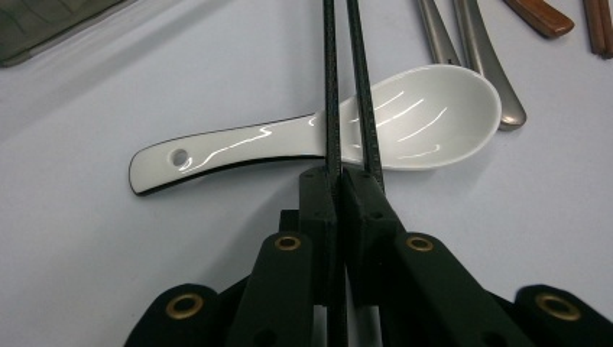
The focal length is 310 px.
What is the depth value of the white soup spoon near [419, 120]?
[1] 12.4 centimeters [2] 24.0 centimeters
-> [1] 12.4 centimeters
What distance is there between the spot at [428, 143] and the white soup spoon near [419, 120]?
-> 1.1 centimeters
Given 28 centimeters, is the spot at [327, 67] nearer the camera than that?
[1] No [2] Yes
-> [2] Yes
